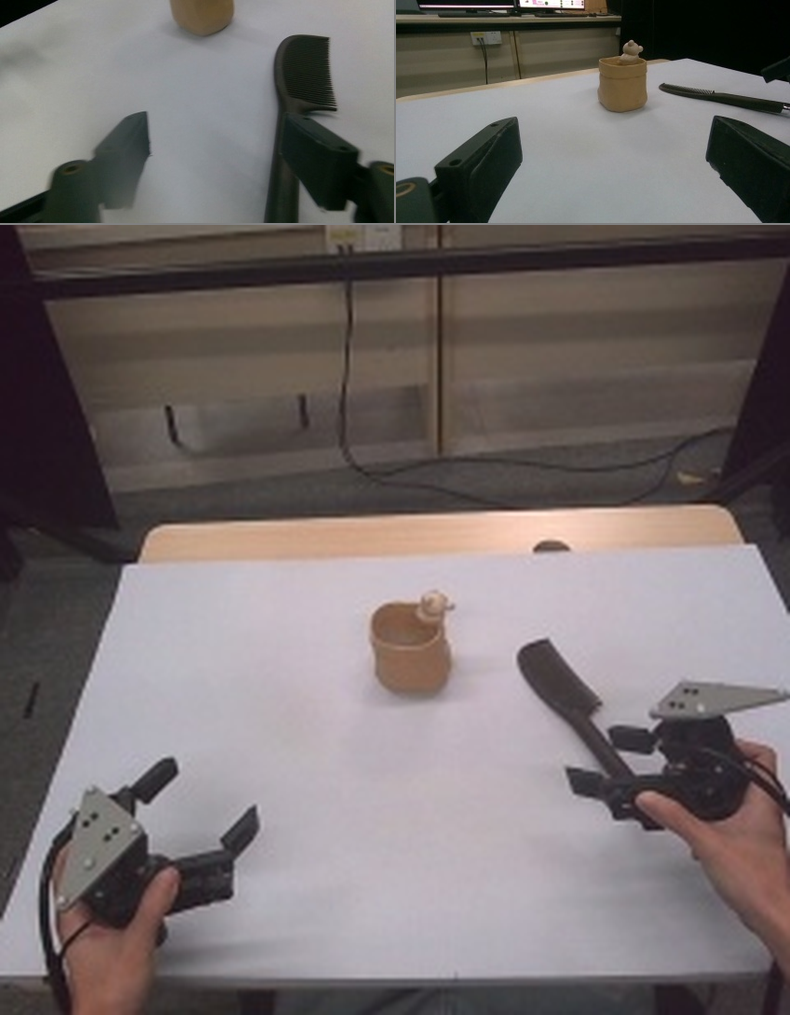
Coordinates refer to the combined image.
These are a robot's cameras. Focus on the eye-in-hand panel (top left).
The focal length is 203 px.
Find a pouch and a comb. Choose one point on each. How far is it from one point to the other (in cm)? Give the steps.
Pouch: at (202, 15), depth: about 24.0 cm
Comb: at (298, 78), depth: about 18.9 cm
Gap in the image plane: about 12.2 cm
Depth gap = 24.0 - 18.9 = 5.1 cm
Distance = sqrt(gap in the image plane^2 + depth gap^2) = sqrt(12.2^2 + 5.1^2) = 13.2 cm
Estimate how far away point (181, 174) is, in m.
0.162
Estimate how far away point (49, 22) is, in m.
0.384
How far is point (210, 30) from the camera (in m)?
0.254
